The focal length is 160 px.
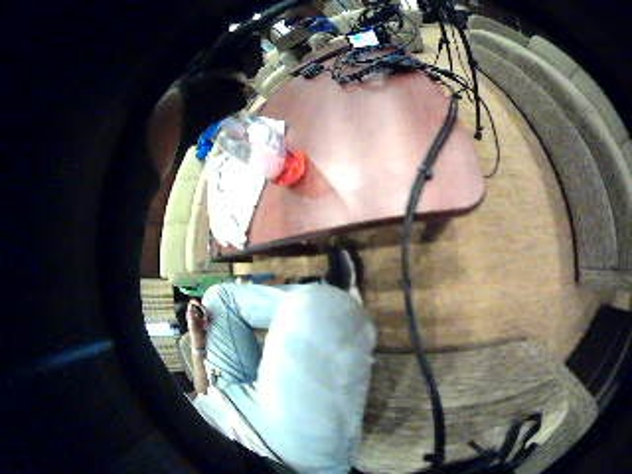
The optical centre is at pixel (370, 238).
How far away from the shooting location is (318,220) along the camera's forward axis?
0.204m

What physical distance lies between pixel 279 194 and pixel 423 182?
23.1 centimetres

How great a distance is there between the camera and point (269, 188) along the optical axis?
10.25 inches

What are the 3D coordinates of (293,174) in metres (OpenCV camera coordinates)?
(-0.116, -0.096, 0.212)

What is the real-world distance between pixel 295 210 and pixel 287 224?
0.025 m

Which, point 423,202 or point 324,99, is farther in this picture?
point 324,99

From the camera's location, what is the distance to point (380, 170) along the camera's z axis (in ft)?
0.606

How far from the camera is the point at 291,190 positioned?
0.235 metres

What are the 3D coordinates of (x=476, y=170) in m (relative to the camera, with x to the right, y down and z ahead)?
(0.121, -0.078, 0.148)

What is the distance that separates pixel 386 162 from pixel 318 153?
4.63 inches

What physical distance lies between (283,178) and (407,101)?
0.226 meters

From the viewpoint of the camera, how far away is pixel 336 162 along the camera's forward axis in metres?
0.208

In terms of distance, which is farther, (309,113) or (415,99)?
(309,113)

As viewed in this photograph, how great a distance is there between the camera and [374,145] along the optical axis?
0.633ft

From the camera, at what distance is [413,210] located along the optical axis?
0.533 ft

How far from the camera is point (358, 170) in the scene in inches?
7.65

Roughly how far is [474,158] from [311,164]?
23.2 centimetres

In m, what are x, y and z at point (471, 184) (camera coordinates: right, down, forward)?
(0.110, -0.060, 0.149)

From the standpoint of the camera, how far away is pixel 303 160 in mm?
218

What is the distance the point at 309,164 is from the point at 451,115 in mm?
221
